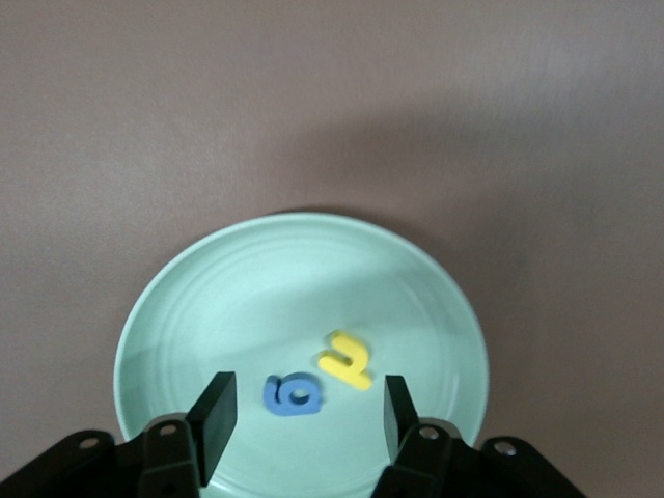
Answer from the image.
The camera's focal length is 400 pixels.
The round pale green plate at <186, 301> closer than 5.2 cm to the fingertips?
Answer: no
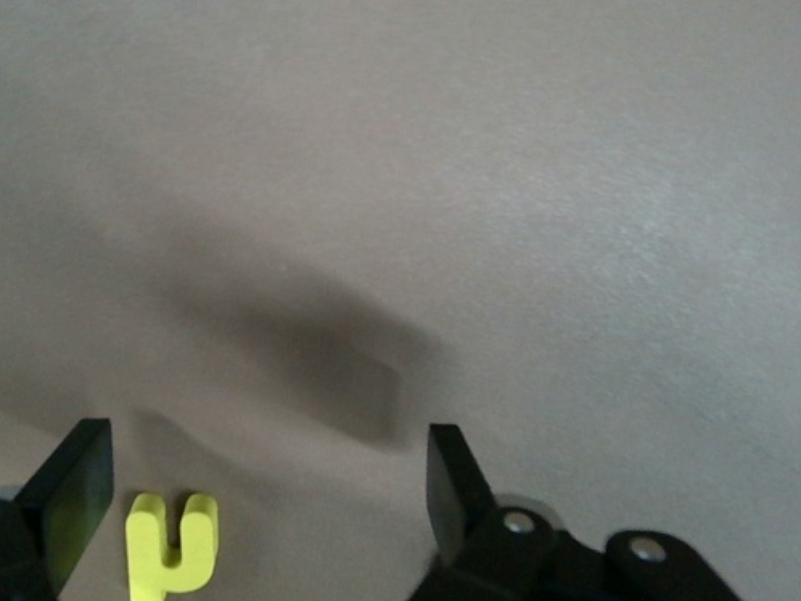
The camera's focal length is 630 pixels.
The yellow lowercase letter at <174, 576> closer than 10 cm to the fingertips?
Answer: yes
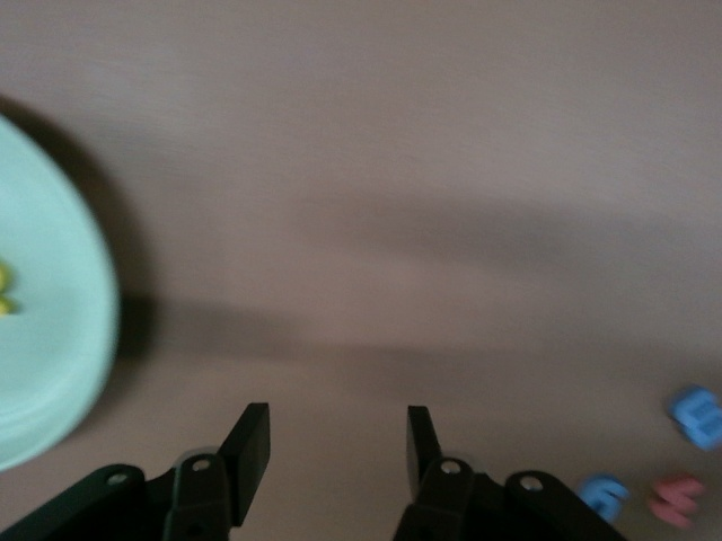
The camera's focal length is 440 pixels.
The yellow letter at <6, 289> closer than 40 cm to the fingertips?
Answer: yes
